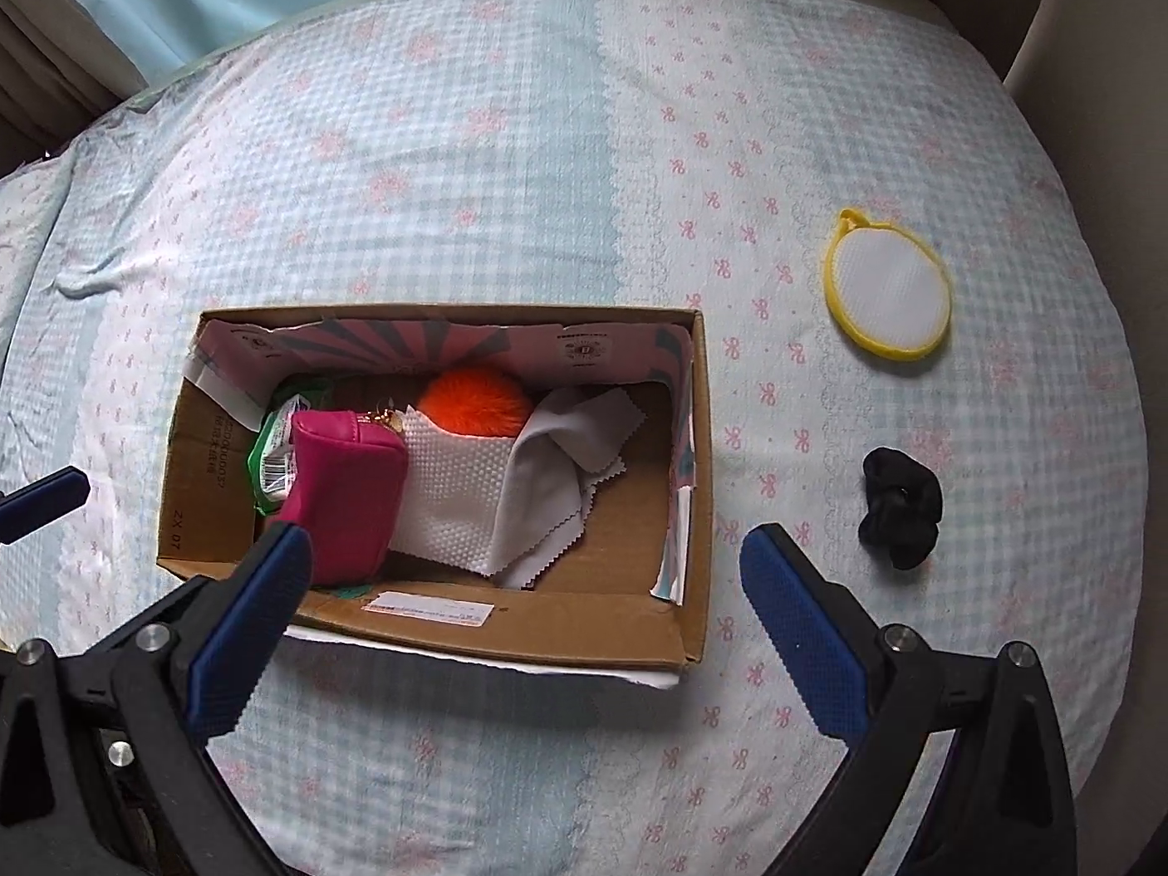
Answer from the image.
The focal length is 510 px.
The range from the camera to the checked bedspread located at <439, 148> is 42 cm.
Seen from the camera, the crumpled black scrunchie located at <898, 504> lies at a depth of 24 cm.
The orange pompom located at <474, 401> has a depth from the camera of 28 cm.
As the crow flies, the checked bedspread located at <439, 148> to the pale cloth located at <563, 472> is 30 cm.
